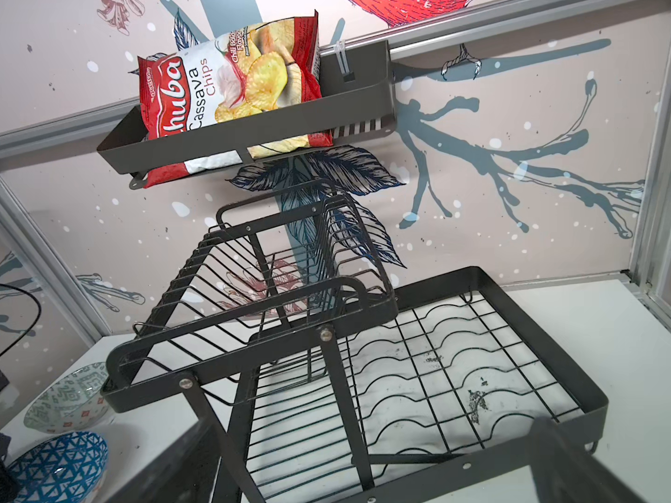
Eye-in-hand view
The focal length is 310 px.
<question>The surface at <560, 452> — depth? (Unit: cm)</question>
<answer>7.0 centimeters.</answer>
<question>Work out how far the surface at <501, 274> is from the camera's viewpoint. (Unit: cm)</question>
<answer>59.0 centimeters.</answer>
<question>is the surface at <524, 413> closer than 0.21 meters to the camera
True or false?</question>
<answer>False.</answer>
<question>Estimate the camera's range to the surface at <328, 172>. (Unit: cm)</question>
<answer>58.2 centimeters.</answer>
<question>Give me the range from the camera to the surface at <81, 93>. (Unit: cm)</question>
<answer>60.5 centimeters.</answer>
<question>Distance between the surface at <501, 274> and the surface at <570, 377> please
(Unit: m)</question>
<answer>0.281 meters.</answer>
